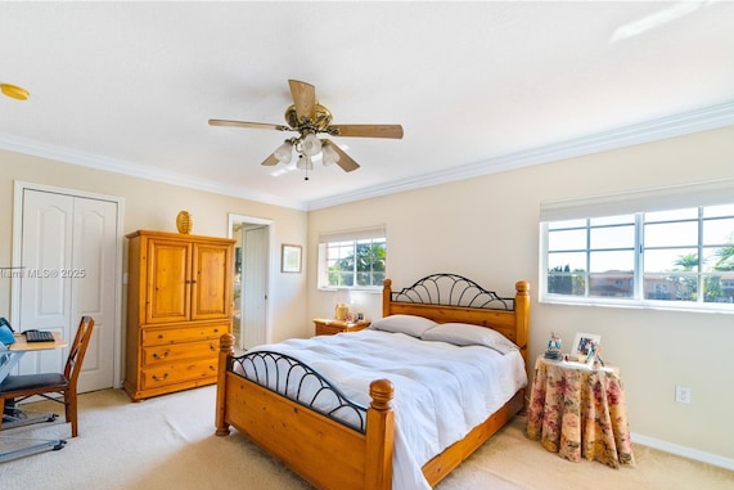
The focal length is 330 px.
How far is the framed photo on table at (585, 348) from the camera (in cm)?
265.4
